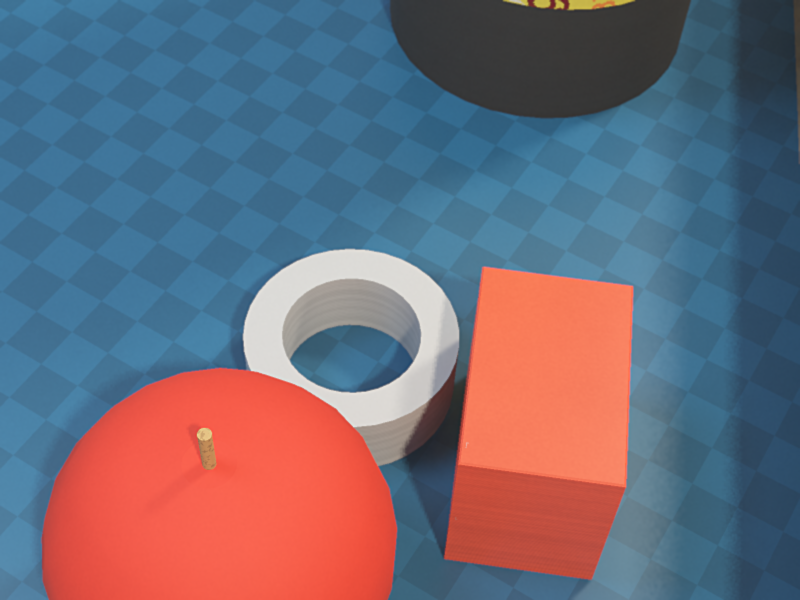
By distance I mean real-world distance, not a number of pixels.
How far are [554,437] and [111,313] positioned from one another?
0.124 meters

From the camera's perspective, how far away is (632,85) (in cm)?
36.8

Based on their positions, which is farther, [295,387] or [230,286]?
[230,286]

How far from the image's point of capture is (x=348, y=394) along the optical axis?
289 mm

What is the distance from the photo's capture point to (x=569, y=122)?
1.206ft

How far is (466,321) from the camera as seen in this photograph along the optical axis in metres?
0.325

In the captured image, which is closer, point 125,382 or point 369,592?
point 369,592

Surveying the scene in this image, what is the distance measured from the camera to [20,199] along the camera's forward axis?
1.127 ft

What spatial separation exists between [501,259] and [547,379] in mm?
78

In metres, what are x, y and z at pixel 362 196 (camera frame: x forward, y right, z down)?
(0.349, -0.010, -0.028)

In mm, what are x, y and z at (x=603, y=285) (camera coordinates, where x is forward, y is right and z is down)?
(279, 44, -3)

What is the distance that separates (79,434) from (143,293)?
0.042m

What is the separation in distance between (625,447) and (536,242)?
97 millimetres

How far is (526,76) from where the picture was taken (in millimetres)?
356

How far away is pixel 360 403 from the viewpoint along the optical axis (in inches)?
11.33

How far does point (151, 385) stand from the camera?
25.0 centimetres

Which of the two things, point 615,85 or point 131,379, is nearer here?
point 131,379
